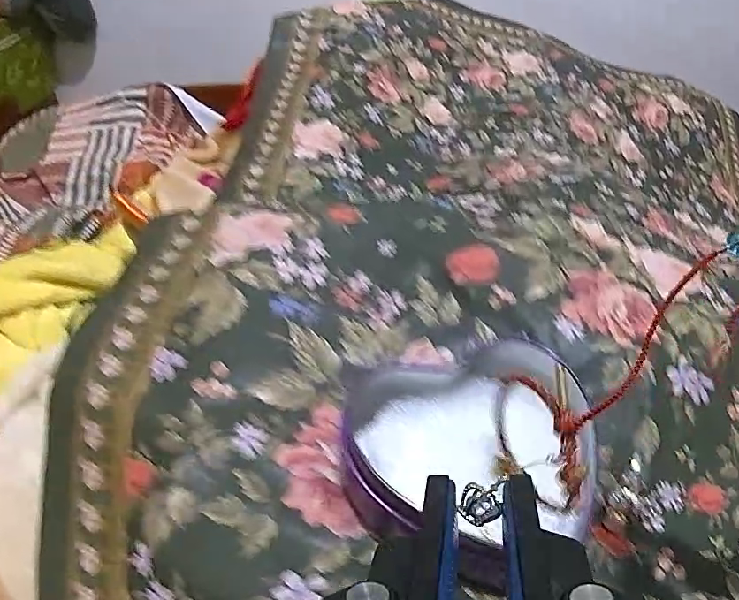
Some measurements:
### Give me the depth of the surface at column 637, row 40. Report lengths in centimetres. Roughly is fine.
roughly 130 centimeters

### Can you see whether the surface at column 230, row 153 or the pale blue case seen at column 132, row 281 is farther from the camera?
not in this picture

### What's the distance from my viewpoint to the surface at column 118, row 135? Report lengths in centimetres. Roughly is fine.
roughly 85 centimeters

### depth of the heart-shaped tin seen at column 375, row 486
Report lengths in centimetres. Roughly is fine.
roughly 18 centimeters

